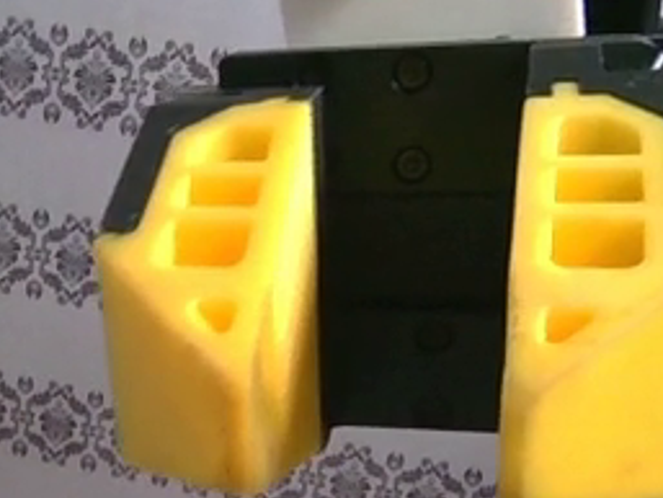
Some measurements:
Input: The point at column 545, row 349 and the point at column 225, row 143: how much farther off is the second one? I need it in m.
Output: 0.044
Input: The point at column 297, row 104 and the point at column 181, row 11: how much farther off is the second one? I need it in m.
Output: 0.571
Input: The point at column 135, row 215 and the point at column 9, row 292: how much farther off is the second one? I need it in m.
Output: 0.637
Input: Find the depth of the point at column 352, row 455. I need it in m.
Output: 0.772
